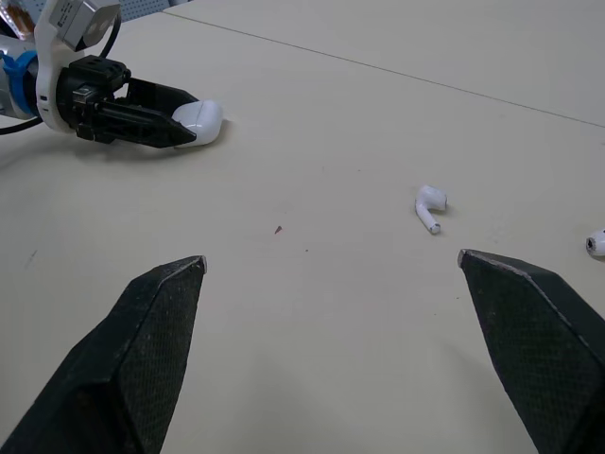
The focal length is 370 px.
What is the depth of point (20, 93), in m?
0.28
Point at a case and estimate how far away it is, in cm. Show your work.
Location: (200, 119)
Opposite edges: (183, 125), (222, 120)
Size in pixels = sqrt((222 - 183)**2 + (125 - 120)**2) = 39 px
True size ~ 3.2 cm
Depth = focal length * true size / size in pixels = 370 * 3.2 / 39 = 30.4 cm
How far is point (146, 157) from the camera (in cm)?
30.7
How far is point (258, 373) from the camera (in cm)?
13.1
